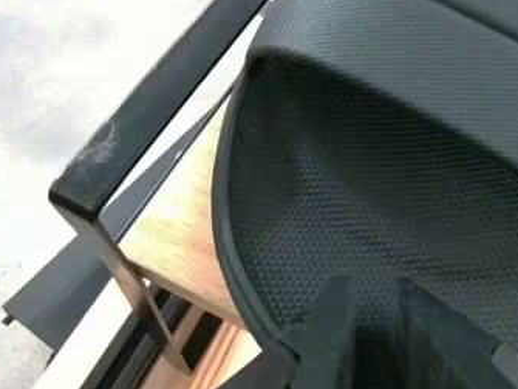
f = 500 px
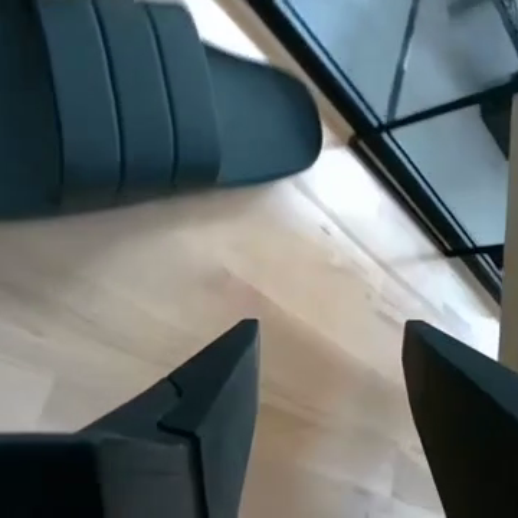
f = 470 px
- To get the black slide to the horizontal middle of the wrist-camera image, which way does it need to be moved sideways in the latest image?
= right
